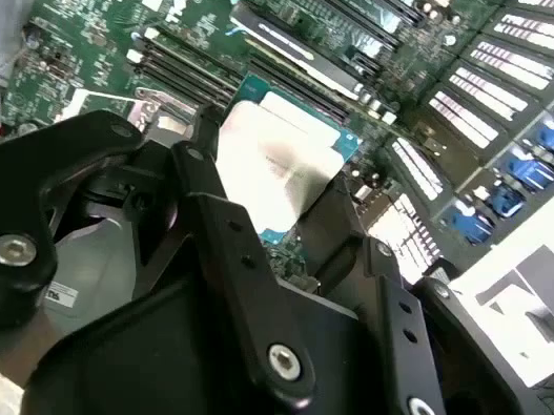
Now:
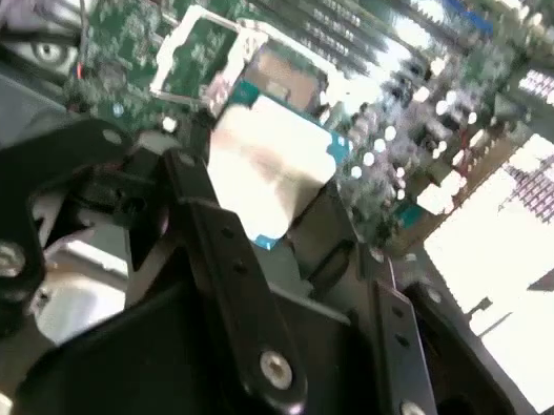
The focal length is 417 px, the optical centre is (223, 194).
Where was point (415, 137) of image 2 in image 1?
hidden
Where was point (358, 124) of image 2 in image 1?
hidden
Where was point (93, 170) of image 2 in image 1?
on the gripper
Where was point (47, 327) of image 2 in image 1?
out of view
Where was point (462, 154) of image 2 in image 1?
hidden
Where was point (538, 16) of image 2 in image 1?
[375, 102]
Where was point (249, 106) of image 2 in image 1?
moved
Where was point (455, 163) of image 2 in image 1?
hidden
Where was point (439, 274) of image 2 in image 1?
hidden
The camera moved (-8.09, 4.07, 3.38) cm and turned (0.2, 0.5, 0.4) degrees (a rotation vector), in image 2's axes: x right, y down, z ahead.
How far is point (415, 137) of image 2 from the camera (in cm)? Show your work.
Same point in image 1: hidden, so can't triangulate
Depth: about 32.6 cm
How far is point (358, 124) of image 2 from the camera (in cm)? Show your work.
Same point in image 1: hidden, so can't triangulate
Depth: about 31.8 cm
